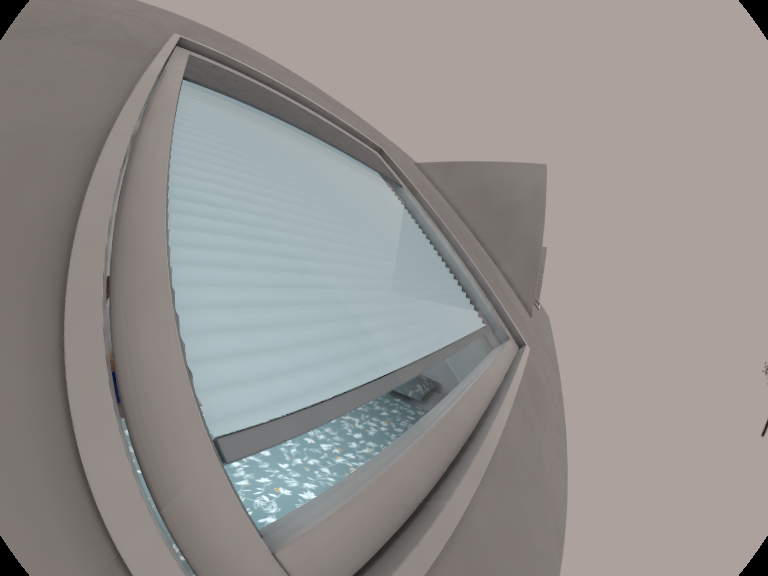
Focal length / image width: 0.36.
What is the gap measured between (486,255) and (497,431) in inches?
65.00

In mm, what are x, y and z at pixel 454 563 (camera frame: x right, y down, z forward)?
(67, 262, 162)

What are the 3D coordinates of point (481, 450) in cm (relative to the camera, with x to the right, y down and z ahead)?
(11.9, 19.9, 28.2)

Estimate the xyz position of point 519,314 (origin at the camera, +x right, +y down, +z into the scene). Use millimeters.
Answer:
(738, 144, 1372)

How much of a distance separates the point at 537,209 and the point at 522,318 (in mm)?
896

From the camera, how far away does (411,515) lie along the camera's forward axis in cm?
19.7

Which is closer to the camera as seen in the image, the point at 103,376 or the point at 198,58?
the point at 103,376

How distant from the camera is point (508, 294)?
149.0cm

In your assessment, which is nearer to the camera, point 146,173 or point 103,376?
point 103,376

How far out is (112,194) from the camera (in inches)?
4.98

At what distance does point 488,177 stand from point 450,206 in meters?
0.394

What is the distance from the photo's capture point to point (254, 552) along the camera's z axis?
9.6 cm

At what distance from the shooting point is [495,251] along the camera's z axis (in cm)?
192.1

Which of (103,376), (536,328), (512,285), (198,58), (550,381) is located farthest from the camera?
(512,285)

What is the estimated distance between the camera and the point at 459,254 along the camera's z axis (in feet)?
3.456

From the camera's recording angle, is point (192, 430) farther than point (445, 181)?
No

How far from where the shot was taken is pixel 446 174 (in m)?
2.133

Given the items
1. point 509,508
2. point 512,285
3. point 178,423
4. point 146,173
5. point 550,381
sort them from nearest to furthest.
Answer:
point 178,423
point 146,173
point 509,508
point 550,381
point 512,285

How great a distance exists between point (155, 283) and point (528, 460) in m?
0.608

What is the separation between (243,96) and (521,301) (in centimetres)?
195.4

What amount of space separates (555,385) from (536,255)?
1.012 m

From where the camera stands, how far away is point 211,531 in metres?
0.089

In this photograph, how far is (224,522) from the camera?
0.099 metres
